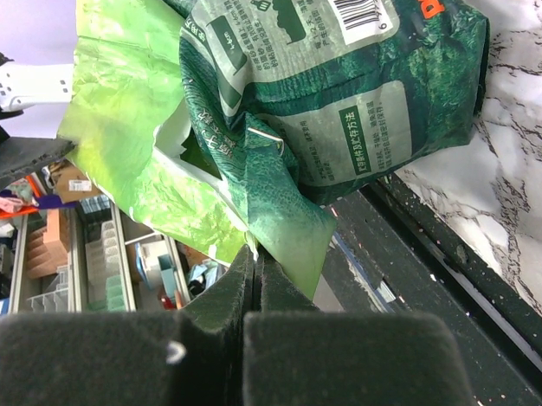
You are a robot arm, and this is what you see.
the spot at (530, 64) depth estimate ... 12.2 cm
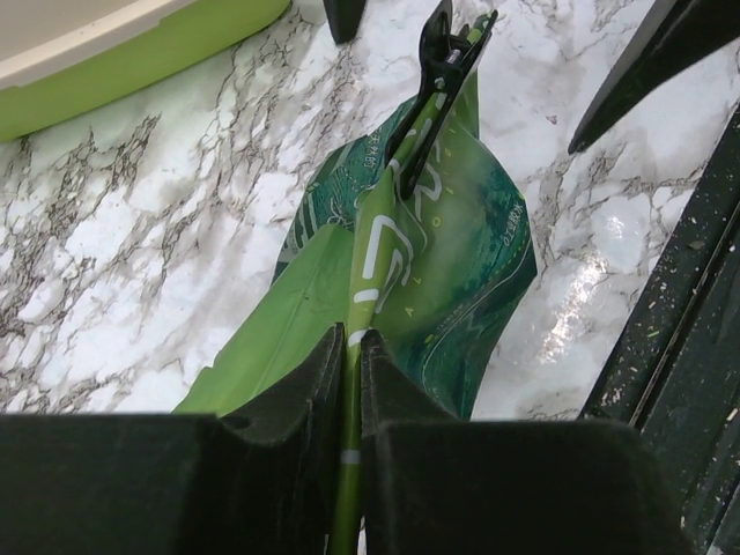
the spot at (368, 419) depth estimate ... 8.0 cm
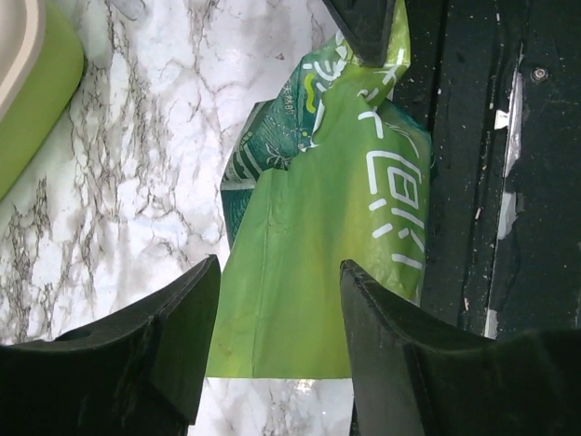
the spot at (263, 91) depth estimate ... 35.3 cm
